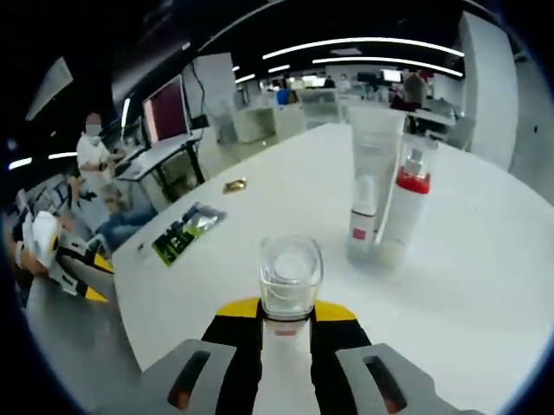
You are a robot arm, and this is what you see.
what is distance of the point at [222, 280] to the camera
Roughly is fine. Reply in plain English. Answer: Its depth is about 24 cm.
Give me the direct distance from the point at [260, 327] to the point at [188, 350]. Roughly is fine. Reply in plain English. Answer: ~4 cm
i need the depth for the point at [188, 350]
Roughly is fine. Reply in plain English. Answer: It's 5 cm away.
